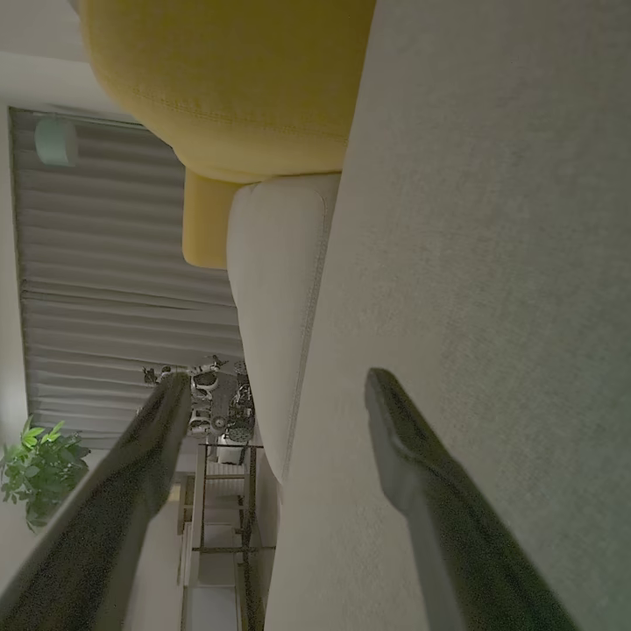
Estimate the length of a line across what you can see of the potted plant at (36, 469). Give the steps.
Actual size ≈ 72.3 cm
Edges: (11, 501), (67, 433)
Size in pixels = √((67 − 11)² + (501 − 433)²) = 88 px
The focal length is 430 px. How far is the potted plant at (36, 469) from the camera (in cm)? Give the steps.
Depth = focal length × actual size ÷ size in pixels = 430 × 72.3 ÷ 88 = 353.3 cm
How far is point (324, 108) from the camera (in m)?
0.522
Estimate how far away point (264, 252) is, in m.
0.988
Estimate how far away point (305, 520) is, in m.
0.400
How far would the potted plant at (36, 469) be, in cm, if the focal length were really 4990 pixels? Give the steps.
Depth = focal length × actual size ÷ size in pixels = 4990 × 72.3 ÷ 88 = 4099.7 cm
